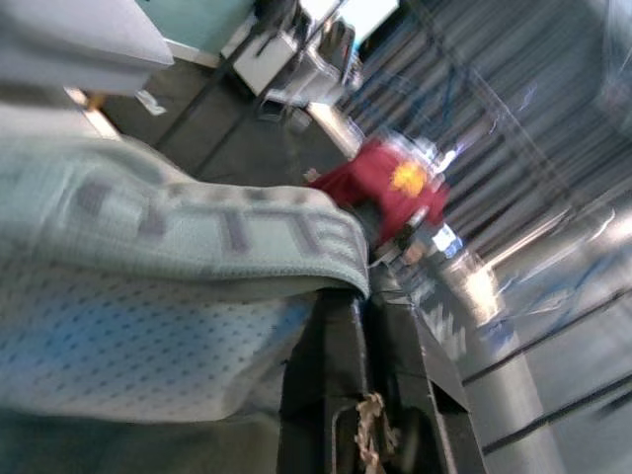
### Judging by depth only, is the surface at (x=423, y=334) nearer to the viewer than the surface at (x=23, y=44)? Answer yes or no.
yes

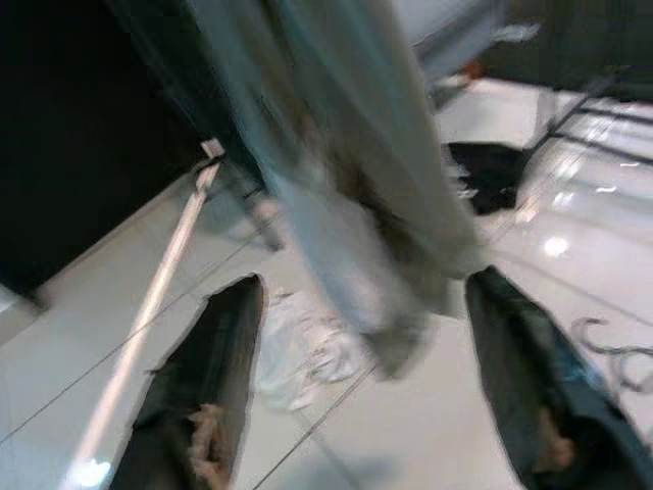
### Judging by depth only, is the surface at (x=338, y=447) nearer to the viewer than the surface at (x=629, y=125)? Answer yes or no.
yes

